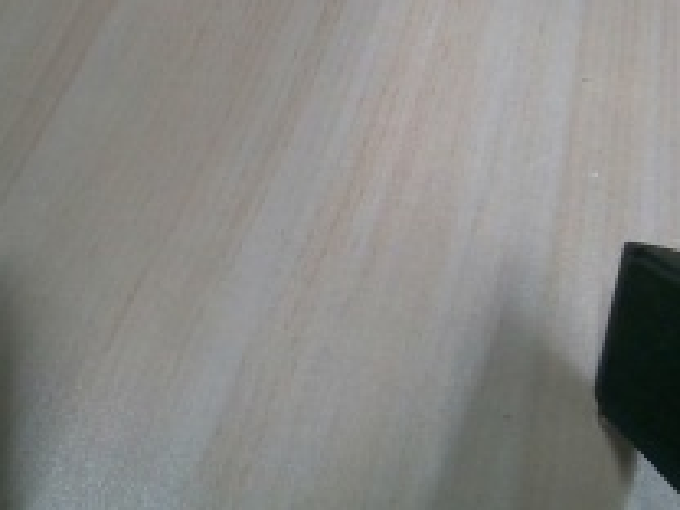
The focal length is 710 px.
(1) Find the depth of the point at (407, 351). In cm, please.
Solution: 10.4
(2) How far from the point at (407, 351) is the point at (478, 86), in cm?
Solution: 5.0
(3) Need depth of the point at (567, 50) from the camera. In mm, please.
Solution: 134
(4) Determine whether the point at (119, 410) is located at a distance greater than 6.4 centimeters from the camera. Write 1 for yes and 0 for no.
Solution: 1
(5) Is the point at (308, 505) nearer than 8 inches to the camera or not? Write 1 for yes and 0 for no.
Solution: 1
